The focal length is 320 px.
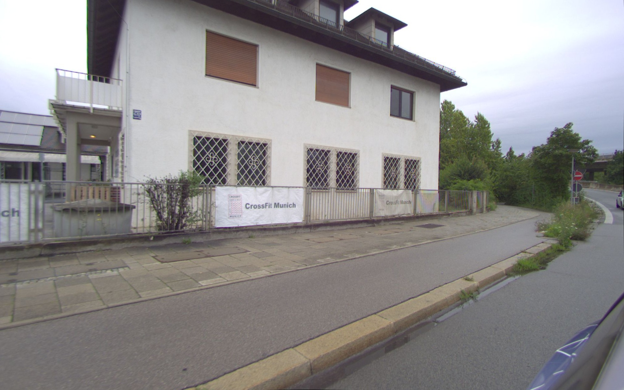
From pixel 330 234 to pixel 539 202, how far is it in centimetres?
3882

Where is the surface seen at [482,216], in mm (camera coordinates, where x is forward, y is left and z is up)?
(15061, -8136, -1131)

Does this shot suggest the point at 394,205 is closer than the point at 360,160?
Yes

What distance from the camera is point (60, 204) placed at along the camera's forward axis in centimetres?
595

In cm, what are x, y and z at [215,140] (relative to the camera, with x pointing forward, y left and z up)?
(985, 282, 150)

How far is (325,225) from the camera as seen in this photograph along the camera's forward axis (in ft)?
30.3

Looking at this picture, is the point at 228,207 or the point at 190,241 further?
the point at 228,207

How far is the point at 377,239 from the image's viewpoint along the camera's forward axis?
7.86m

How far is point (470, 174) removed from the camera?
2093 centimetres

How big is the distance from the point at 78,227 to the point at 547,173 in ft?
107

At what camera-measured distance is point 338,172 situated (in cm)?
1311

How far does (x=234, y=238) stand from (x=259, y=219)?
82 centimetres

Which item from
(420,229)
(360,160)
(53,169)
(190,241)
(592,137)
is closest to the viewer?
(190,241)

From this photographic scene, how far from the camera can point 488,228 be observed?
10807 mm

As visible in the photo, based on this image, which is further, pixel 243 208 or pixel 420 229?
pixel 420 229

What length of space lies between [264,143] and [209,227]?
4.63 meters

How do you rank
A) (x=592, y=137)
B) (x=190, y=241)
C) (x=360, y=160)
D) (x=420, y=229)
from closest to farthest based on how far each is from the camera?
(x=190, y=241) < (x=420, y=229) < (x=360, y=160) < (x=592, y=137)

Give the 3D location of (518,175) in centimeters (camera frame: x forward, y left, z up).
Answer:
(5186, -3394, 249)

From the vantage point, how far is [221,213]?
23.7 ft

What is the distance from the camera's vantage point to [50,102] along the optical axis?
906cm

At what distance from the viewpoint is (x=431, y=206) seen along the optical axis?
16.1 metres

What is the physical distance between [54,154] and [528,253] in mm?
35394

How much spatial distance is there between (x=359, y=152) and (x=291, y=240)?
682 cm
